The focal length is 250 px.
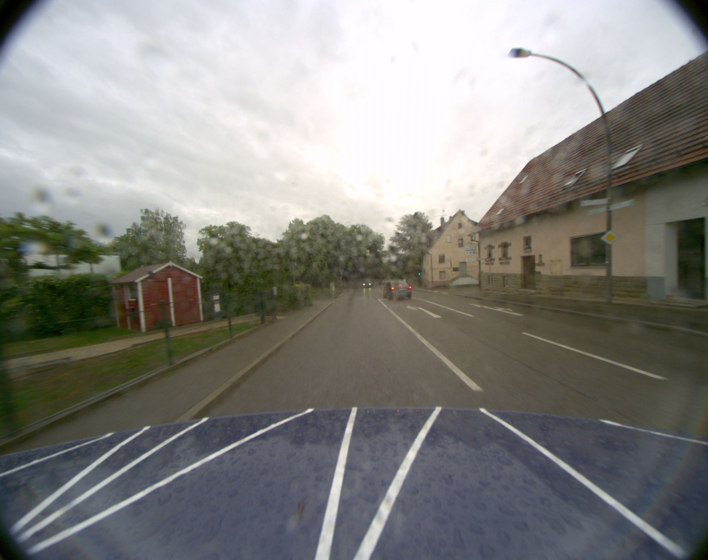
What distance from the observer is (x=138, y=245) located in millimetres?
40688

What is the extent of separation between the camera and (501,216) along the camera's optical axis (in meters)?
18.8

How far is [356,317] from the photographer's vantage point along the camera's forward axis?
11.0 metres

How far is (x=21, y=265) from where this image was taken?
439 cm

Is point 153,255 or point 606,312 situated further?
point 153,255

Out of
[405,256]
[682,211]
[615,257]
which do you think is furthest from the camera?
[405,256]

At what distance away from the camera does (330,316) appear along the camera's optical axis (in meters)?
11.8

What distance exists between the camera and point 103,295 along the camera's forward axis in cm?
927

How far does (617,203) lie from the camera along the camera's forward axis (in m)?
10.2

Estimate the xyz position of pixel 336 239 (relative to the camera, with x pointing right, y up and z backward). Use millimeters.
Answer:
(-4148, 9487, -54917)

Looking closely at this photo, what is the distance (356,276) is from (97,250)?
68529 mm

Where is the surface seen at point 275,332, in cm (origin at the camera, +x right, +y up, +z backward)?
(-255, -160, -794)

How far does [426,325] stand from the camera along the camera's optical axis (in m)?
8.72

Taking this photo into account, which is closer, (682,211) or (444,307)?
(682,211)

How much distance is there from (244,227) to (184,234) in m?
19.3

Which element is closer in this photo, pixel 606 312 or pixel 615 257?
pixel 606 312

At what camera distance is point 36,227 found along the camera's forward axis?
4.52m

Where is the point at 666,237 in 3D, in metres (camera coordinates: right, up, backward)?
(11.00, 1.61, -8.79)

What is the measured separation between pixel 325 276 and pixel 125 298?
108 feet

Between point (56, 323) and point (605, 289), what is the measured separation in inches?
838

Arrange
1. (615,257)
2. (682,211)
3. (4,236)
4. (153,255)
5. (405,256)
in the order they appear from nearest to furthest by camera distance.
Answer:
(4,236)
(682,211)
(615,257)
(153,255)
(405,256)

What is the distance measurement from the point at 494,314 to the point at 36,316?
16.6 meters

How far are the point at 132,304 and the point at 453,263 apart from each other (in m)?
36.0
